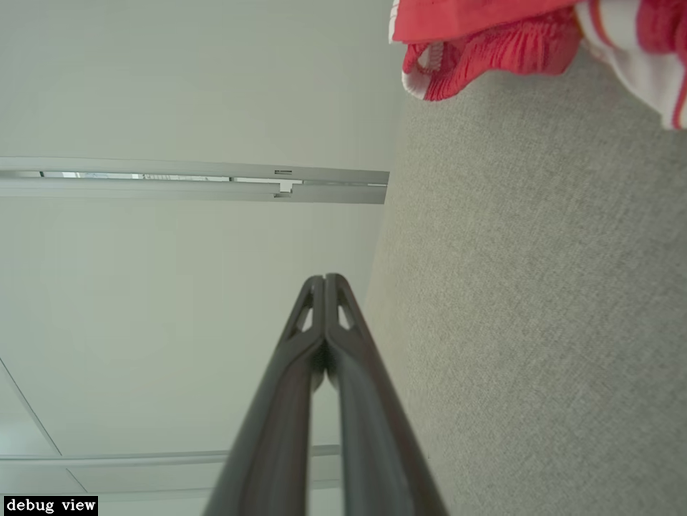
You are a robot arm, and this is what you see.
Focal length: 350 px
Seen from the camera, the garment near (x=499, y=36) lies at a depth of 5 in.
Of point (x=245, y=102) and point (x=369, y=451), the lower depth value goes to point (x=369, y=451).
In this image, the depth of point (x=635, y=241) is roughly 5 in.
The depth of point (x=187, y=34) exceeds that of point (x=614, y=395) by 17 in.
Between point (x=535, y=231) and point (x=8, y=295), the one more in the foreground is point (x=535, y=231).
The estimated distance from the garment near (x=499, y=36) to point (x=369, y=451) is 6 in.
